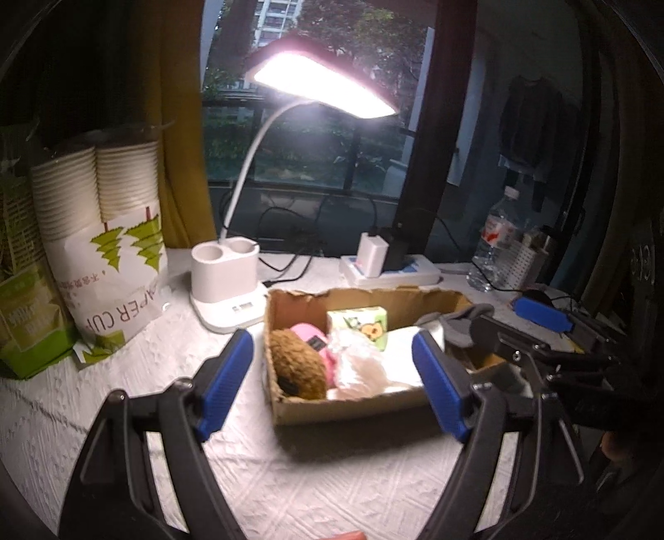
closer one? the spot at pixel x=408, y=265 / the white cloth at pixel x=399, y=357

the white cloth at pixel x=399, y=357

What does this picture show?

It shows a gripper with blue pads in front of a table by a window, where there are a lamp, paper cups and a box of small items.

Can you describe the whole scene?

A table with a white covering stands by a dark-framed window with trees and a building outside. A glowing lamp lights a cardboard box of mixed items, with stacks of paper cups to the left and a plastic bottle to the right. Black gripper arms with blue pads reach in from the front.

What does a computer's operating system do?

It manages the computer's hardware and lets other programs run.

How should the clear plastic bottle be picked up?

Grip it gently around the middle and keep it upright so it doesn't get crushed or spill.

